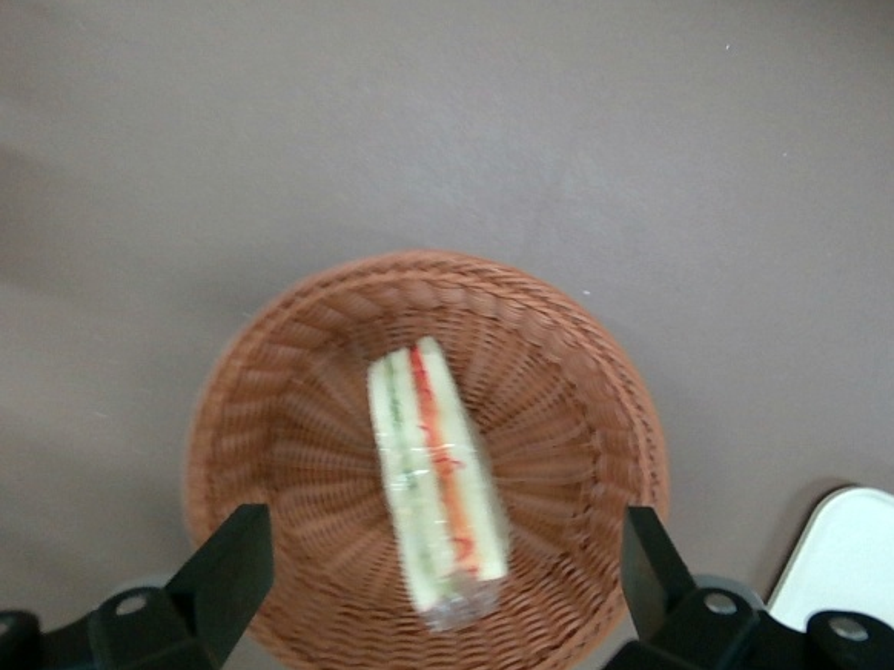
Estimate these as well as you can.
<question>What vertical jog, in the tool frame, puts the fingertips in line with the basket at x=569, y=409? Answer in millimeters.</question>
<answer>43 down</answer>
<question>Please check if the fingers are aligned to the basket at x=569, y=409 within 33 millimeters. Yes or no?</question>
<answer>No</answer>
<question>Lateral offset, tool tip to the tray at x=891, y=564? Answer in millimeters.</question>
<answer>297 right</answer>
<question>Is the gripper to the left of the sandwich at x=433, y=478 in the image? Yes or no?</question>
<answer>No</answer>
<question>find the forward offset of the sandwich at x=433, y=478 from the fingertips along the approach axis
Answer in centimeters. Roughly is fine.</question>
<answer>14</answer>
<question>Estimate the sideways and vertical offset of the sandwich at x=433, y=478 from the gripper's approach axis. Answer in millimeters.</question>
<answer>20 left and 54 down</answer>
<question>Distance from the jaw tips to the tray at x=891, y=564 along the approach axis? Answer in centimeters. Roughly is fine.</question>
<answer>24</answer>
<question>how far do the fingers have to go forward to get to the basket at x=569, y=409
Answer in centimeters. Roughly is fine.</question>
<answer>23</answer>
